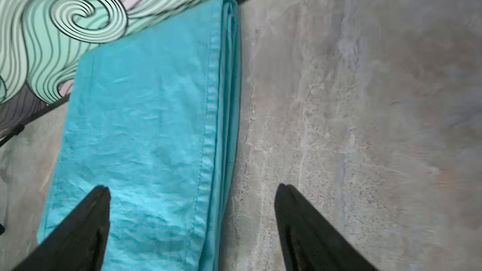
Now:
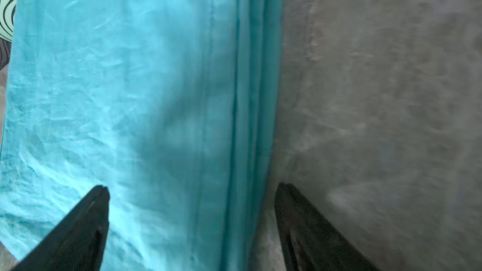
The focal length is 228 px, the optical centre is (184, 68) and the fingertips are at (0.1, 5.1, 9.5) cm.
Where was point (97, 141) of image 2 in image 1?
[138, 163]
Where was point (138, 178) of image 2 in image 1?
[164, 179]
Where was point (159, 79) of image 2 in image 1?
[179, 126]
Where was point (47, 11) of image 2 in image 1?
[99, 83]
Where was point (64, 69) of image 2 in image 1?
[111, 120]
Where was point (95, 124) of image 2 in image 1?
[136, 153]
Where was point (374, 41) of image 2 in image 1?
[275, 111]
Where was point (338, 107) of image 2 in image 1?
[262, 140]
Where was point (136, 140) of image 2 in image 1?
[165, 159]
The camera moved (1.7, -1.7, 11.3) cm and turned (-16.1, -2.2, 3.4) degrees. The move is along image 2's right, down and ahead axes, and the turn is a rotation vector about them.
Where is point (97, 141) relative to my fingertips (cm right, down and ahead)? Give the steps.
Same point in image 1: (138, 163)
Lens distortion: small
With the camera's turn undone = (138, 163) rotated by (16.1, 2.2, -3.4) degrees = (153, 96)
Parallax in x = 153 - 97 = 56 px
Pixels from centre = 153 - 184 = -31 px
Depth = (focal length * move right - pixels from centre * move ahead) / parallax = (228 * 1.7 - (-31) * 11.3) / 56 = (387.6 - (-350.3)) / 56 = 737.9 / 56 = 13.2 cm
Right of the camera ~ -5.0 cm
Down from the camera ~ 3.9 cm
Offset = (right, down, depth) - fingertips = (-5.0, 3.9, 13.2) - (0.1, 5.1, 9.5) = (-5.1, -1.2, 3.7) cm
If I closed now, would that point be between the fingertips? no
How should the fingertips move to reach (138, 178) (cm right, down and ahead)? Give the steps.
Same point in image 1: (164, 179)
Lens distortion: small, but non-square pixels can throw off triangulation
Estimated depth ~ 11.0 cm
Right of the camera ~ -2.2 cm
Down from the camera ~ 4.9 cm
Offset = (right, down, depth) - fingertips = (-2.2, 4.9, 11.0) - (0.1, 5.1, 9.5) = (-2.3, -0.2, 1.5) cm
If I closed now, would that point be between the fingertips? maybe
